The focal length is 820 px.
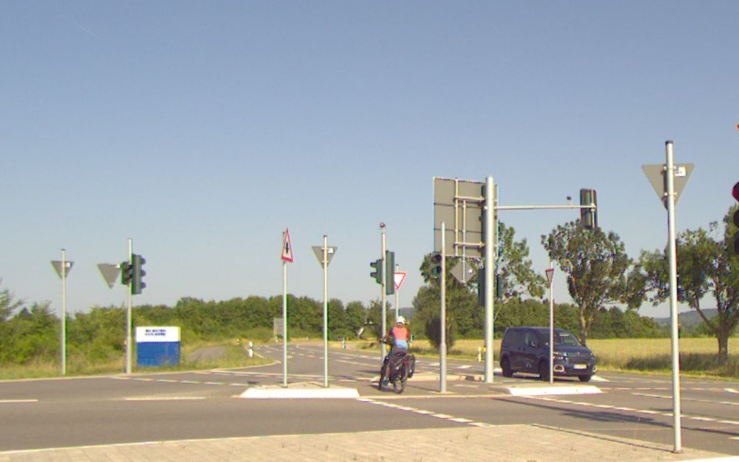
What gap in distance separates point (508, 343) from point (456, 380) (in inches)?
346

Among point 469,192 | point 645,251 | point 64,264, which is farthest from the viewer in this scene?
point 645,251

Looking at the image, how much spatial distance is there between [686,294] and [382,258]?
1203 inches

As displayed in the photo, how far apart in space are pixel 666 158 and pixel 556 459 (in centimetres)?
344

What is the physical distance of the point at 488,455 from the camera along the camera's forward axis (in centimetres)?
781

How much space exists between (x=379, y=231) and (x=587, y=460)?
1556 centimetres

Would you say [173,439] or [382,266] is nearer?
[173,439]

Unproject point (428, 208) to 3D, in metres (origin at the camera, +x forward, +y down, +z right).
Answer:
(24.87, -0.63, 1.83)

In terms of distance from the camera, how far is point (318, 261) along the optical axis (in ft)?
61.1

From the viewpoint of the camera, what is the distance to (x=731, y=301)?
43330 millimetres

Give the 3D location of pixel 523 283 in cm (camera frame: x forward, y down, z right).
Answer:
(7180, 441, 1379)

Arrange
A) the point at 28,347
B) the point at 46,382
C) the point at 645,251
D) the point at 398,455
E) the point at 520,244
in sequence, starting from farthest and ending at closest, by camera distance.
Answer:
the point at 520,244 → the point at 645,251 → the point at 28,347 → the point at 46,382 → the point at 398,455

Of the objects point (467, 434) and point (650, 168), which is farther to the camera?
point (467, 434)

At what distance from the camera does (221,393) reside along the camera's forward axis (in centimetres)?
1584

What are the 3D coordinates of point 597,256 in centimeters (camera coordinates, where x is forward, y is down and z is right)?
(5799, 168, 1652)

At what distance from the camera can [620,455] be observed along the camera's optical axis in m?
7.60

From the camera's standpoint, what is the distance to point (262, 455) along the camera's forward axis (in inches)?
306

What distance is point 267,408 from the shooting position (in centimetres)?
1349

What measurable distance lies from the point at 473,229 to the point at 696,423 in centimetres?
1427

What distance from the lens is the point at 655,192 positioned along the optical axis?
8.71 meters

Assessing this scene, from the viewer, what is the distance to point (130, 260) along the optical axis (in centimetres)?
2582

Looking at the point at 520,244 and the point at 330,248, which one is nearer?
the point at 330,248

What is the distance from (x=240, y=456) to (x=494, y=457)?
2.39 meters
